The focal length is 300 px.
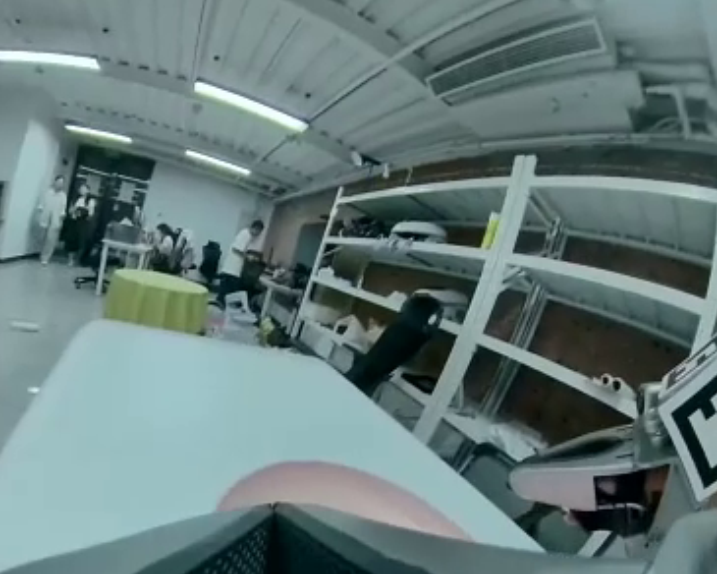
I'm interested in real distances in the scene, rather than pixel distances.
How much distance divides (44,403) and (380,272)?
323.2 centimetres

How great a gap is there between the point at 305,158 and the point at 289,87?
209.6cm

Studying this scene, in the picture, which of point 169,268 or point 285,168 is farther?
point 285,168

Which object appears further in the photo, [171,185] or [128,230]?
[171,185]

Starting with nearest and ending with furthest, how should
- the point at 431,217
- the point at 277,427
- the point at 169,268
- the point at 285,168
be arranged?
the point at 277,427 < the point at 431,217 < the point at 169,268 < the point at 285,168

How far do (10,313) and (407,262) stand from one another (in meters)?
3.83

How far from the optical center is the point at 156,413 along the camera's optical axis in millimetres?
289

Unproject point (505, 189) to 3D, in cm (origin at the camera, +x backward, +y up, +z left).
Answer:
(-172.4, 56.6, -84.8)

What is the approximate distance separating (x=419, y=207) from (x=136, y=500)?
2721 millimetres

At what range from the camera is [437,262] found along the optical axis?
2429 millimetres

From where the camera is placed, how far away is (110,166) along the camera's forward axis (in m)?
4.65

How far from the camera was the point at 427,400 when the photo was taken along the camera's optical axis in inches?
63.71

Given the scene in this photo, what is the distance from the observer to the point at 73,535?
9.7cm

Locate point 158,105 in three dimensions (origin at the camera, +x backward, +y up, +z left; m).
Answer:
(-3.660, 2.952, 2.782)

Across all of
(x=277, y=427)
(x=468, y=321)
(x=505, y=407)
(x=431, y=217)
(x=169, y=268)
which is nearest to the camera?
(x=277, y=427)

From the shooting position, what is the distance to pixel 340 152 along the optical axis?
4.21 metres

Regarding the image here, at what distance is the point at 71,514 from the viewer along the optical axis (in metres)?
0.11

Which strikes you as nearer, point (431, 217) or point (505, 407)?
point (505, 407)

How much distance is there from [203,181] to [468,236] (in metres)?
5.32

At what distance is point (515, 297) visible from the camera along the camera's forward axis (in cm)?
210.2

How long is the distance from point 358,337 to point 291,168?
14.586ft

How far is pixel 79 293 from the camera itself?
2.76 m

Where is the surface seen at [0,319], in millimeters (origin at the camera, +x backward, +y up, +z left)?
(-1376, -88, 2952)
